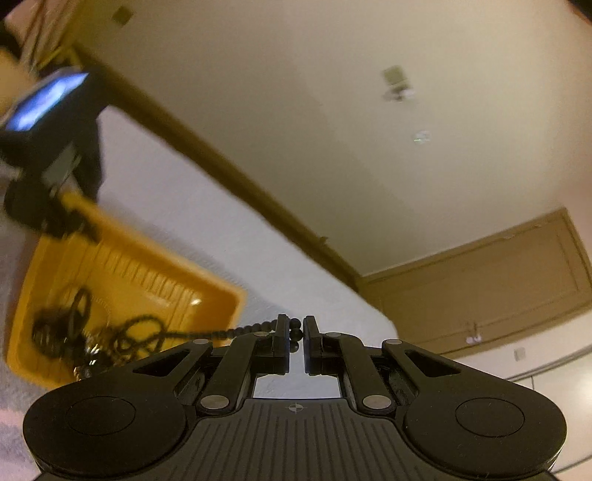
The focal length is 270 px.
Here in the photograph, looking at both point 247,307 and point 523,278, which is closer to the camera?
point 247,307

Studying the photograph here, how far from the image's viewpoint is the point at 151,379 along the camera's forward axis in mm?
60

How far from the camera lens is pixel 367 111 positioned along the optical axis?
1192 millimetres

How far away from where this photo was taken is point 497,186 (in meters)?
1.442

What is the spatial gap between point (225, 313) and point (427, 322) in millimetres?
2069

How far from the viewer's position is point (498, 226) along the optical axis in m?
1.766

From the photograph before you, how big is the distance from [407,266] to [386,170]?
1.095m

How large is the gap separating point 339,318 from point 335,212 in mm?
1124

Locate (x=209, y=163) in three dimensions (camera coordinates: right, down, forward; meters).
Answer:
(-0.519, -0.568, 1.591)

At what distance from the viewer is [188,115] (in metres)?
1.301

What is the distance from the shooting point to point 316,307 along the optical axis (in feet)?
2.505

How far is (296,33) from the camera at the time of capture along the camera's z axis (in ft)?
2.947

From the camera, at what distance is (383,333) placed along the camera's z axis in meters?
1.133

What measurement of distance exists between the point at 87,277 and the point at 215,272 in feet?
0.773

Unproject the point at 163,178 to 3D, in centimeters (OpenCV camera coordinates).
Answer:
(-23.0, -13.5, 43.7)

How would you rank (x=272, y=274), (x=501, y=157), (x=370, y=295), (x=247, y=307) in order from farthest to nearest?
1. (x=370, y=295)
2. (x=501, y=157)
3. (x=272, y=274)
4. (x=247, y=307)

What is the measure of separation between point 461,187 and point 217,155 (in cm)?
154.2

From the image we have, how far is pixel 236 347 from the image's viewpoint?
0.085 metres

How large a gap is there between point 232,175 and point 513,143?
176.9 cm

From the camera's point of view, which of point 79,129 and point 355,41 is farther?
point 355,41

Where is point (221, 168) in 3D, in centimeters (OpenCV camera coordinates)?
(-44.9, -54.0, 161.6)

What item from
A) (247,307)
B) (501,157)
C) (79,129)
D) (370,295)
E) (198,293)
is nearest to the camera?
(79,129)

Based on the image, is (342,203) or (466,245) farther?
(466,245)
